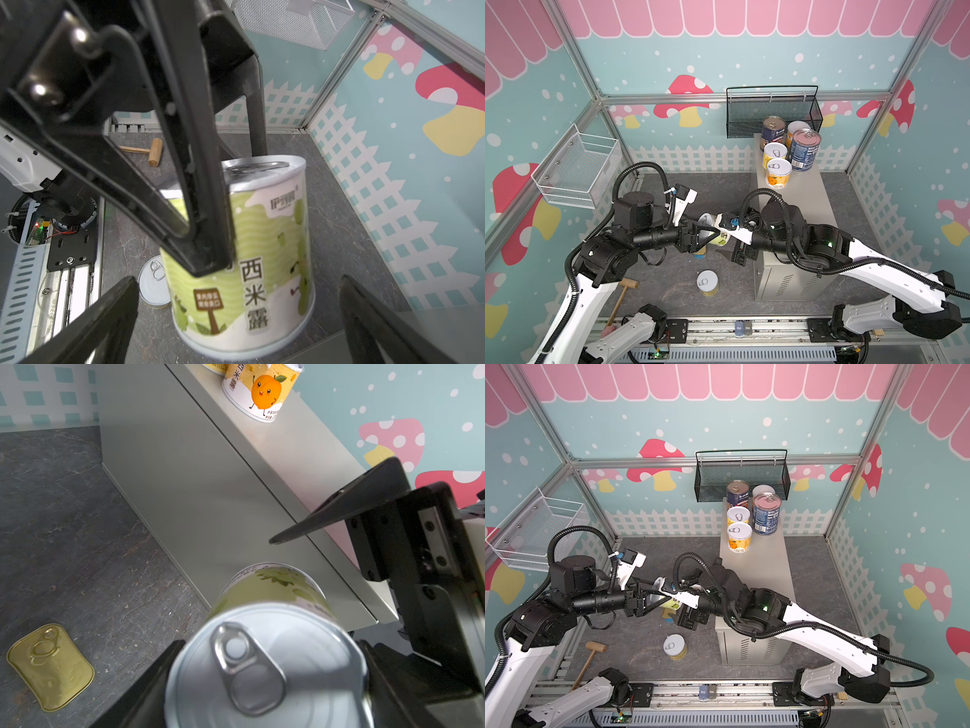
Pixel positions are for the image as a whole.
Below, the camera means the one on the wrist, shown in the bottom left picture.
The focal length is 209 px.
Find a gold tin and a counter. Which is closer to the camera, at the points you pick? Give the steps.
Gold tin: at (51, 666), depth ~ 27.6 cm
Counter: at (260, 438), depth ~ 23.1 cm
Compare the depths: 23.1 < 27.6
Answer: counter
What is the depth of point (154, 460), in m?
0.346
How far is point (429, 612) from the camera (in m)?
0.121
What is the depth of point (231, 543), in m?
0.309
